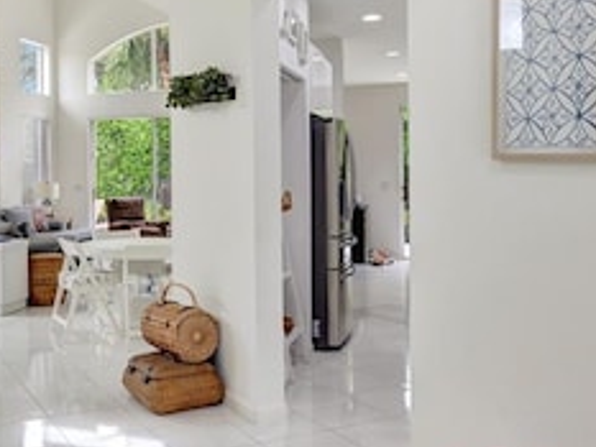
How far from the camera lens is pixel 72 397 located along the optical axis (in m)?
4.35

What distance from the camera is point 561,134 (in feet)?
7.54

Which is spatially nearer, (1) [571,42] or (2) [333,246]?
(1) [571,42]

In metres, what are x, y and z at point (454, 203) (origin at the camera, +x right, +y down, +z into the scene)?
(0.53, -0.08, 2.69)

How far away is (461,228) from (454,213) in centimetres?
6

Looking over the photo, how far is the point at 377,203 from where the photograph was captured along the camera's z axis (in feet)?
37.8

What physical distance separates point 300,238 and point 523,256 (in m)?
2.80

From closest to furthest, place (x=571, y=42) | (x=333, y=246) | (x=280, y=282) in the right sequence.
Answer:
(x=571, y=42) < (x=280, y=282) < (x=333, y=246)

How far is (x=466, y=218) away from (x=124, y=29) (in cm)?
942

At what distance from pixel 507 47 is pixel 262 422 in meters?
2.44

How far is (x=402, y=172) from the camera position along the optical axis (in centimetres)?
1145

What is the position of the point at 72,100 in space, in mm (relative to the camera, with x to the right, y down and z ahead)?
(-3686, -2000, 11126)

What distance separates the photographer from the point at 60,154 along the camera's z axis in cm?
1115

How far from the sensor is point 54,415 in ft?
13.2

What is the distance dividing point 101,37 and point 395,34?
6.28 m

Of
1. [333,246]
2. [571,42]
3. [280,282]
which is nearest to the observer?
[571,42]

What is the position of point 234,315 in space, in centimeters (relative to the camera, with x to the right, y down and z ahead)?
(-39, 52, 413)

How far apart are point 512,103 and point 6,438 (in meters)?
2.94

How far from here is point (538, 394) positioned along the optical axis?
2.44 meters

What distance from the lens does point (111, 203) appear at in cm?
965

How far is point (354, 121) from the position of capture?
11.3 m

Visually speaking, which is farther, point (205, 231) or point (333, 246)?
point (333, 246)
